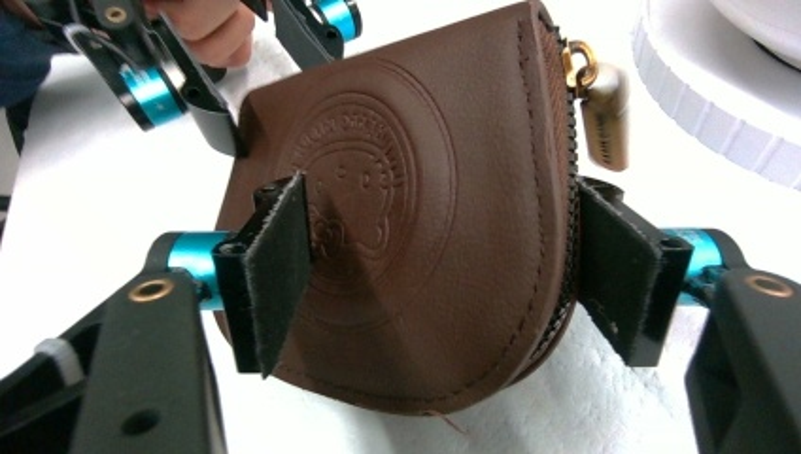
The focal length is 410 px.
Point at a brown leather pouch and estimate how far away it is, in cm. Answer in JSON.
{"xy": [422, 127], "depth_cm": 7.9}
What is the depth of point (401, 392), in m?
0.087
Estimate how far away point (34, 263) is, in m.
0.194
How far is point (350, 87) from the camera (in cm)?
9.1
